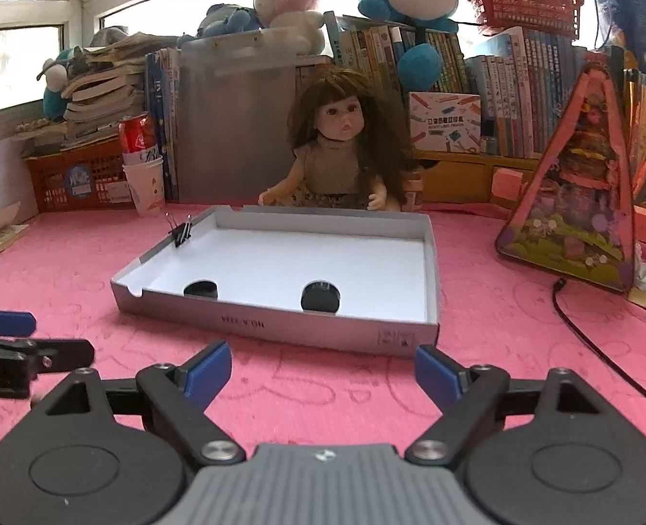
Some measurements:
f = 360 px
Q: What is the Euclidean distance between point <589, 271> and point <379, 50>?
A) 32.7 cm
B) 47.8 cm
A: B
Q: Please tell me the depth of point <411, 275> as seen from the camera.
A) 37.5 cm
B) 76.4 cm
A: A
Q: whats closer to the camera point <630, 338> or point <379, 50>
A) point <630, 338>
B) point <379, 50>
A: A
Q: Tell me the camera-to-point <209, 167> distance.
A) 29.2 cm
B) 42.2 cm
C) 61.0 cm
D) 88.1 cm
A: C
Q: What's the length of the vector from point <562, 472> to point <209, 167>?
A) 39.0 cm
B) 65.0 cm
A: B
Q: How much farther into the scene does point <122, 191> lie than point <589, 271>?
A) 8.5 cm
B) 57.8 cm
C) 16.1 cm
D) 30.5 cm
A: D
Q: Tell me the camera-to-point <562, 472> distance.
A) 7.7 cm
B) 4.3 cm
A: B
